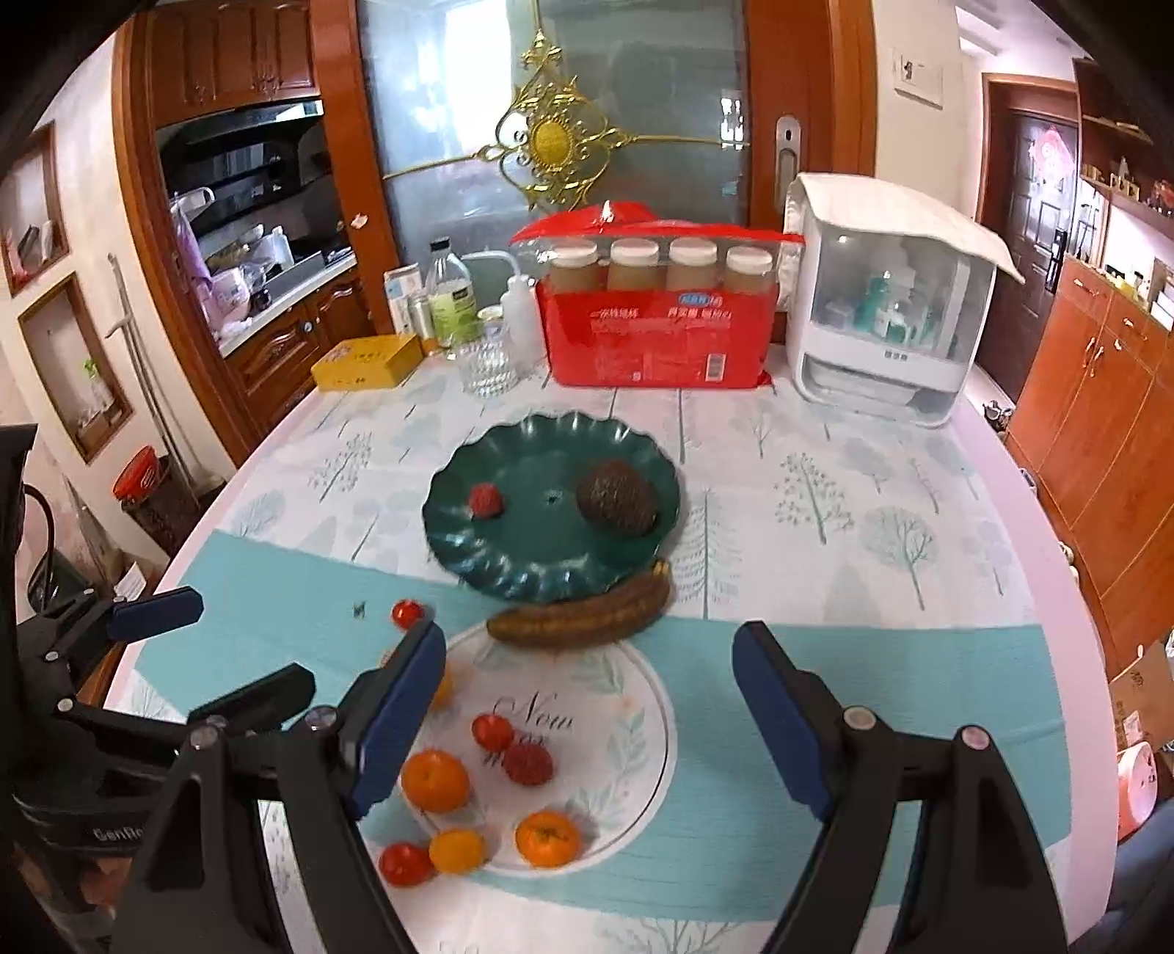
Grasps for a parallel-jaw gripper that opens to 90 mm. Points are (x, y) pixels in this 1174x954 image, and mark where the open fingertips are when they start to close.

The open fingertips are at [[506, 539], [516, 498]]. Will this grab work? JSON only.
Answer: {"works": false, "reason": "slips"}

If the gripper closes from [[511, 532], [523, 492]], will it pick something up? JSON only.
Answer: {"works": false, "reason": "misses"}

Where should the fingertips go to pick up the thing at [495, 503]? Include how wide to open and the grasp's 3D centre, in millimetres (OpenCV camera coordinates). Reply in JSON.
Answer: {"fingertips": [[464, 520], [514, 503]], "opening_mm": 51, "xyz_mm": [-96, 6, 424]}

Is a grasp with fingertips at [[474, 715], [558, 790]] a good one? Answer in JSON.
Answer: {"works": true}

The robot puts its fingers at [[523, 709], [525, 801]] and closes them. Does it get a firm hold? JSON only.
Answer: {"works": true}

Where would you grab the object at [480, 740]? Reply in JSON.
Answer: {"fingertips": [[464, 720], [575, 771]]}

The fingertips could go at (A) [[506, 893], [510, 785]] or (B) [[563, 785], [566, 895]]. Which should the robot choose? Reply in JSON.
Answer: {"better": "B", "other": "slips"}

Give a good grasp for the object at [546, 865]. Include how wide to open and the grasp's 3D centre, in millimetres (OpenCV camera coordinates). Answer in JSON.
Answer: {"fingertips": [[549, 883], [554, 799]], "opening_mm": 59, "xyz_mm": [-23, 210, 222]}

